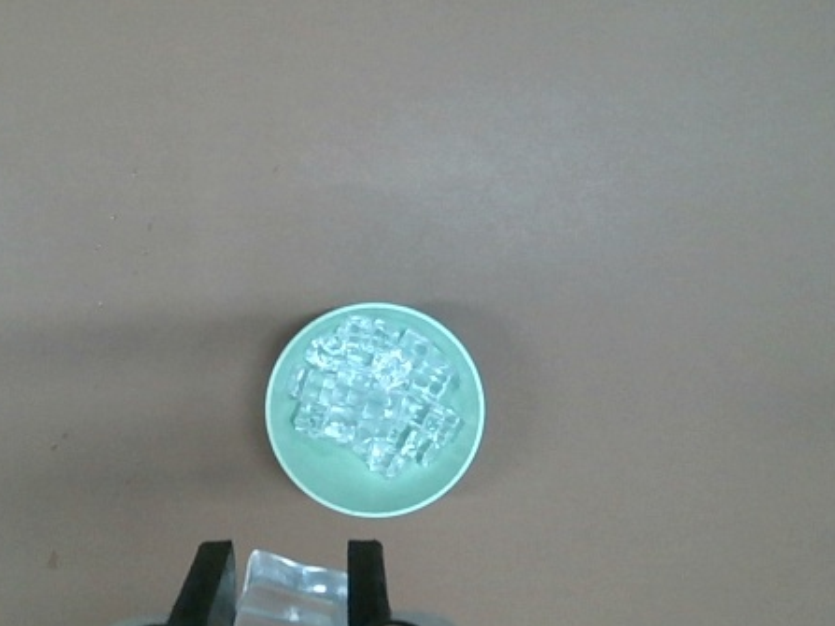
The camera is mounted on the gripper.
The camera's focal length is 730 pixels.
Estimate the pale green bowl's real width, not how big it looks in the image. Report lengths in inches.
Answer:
5.4 inches
